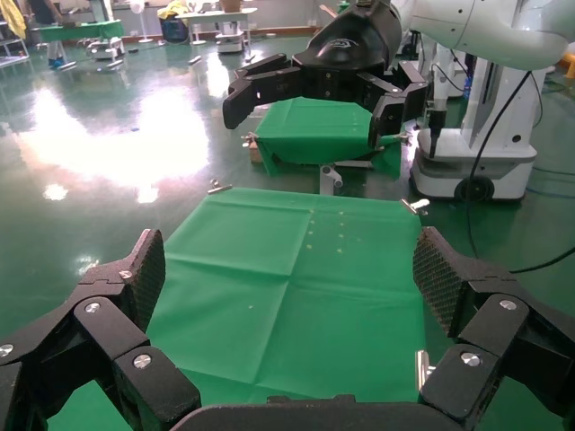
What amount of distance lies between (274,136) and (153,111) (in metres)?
2.748

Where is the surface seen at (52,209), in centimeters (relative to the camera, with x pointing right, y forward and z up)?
(-148.9, 237.4, 3.7)

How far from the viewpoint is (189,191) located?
8.511 feet

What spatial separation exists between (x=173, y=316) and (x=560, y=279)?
1628 mm

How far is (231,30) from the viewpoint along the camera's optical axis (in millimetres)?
5778

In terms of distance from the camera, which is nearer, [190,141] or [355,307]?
[355,307]

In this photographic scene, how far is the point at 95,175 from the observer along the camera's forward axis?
2746 millimetres

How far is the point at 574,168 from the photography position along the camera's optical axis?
254.7 centimetres

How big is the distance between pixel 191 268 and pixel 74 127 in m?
3.284

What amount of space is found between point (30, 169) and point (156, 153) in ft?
3.057

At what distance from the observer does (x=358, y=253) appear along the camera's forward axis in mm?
910

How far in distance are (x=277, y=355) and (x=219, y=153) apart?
2591 millimetres

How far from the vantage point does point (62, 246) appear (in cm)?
208.4

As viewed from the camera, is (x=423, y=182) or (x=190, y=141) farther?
(x=190, y=141)

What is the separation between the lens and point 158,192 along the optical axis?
258.3 centimetres

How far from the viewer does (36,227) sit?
2.218 metres

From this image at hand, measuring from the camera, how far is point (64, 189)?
2580 mm

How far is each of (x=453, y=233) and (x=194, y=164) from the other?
184.9cm

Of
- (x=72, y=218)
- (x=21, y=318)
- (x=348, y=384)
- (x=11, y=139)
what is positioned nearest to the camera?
(x=348, y=384)

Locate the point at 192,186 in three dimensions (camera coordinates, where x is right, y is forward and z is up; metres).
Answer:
(-0.655, 2.655, 0.200)

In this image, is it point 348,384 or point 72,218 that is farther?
point 72,218

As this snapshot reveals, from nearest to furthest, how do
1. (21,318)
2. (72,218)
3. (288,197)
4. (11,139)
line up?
(288,197) < (21,318) < (72,218) < (11,139)

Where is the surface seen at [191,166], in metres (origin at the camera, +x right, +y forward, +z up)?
(-0.724, 2.906, 0.368)
